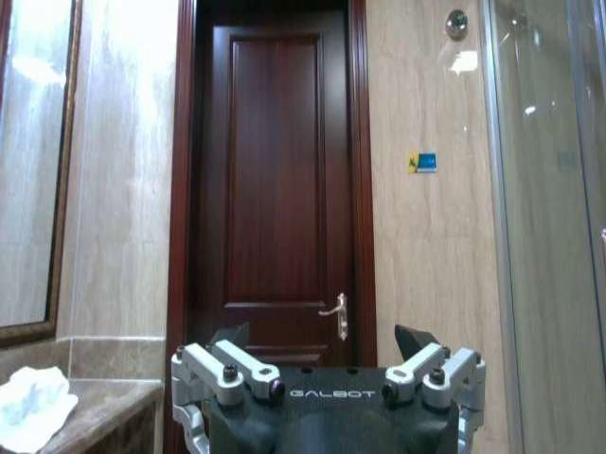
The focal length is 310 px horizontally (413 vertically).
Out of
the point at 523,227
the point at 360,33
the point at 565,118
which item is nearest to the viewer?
the point at 565,118

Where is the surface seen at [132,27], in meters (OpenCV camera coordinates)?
(-0.742, -0.653, 1.314)

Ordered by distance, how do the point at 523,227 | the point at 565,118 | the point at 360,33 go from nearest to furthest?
the point at 565,118
the point at 523,227
the point at 360,33

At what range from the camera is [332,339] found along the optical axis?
1274 mm

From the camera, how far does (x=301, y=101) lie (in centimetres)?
139.1

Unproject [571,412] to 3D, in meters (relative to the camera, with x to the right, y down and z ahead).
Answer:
(0.799, 0.410, 0.922)

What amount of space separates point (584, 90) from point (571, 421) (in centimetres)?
73.4

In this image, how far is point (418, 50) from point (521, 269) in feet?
2.538

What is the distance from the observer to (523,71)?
116.9 cm

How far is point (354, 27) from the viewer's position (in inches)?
51.71

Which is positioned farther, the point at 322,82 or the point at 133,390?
the point at 322,82

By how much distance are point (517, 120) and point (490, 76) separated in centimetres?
19.7

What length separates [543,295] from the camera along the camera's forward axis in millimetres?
1032

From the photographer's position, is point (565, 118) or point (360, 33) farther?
point (360, 33)

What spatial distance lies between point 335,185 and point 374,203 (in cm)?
19.2

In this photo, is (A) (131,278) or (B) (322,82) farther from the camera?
(B) (322,82)

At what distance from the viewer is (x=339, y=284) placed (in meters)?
1.298

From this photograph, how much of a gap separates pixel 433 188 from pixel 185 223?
99.5 cm

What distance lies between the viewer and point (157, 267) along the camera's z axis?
3.949 feet

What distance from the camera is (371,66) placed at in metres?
1.300

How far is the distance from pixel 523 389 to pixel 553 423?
12.8cm

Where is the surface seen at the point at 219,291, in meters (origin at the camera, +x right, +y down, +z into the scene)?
(-0.362, 0.190, 1.290)

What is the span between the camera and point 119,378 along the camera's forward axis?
112.5 centimetres
